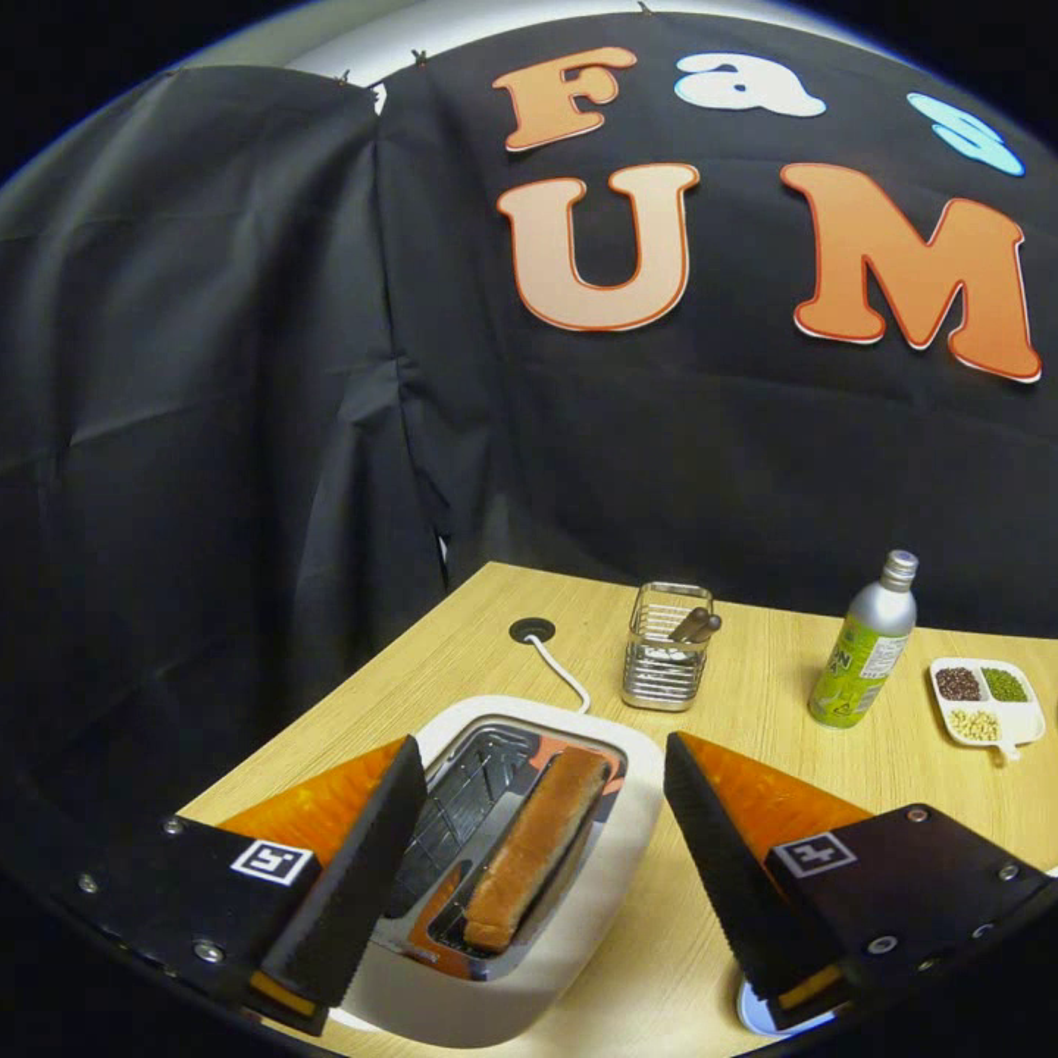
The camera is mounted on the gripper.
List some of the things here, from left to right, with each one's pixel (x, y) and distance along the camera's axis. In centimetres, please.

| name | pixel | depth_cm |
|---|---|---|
| orange letter | [550, 285] | 61.1 |
| metal wire basket | [663, 672] | 39.5 |
| green aluminum bottle | [877, 625] | 30.7 |

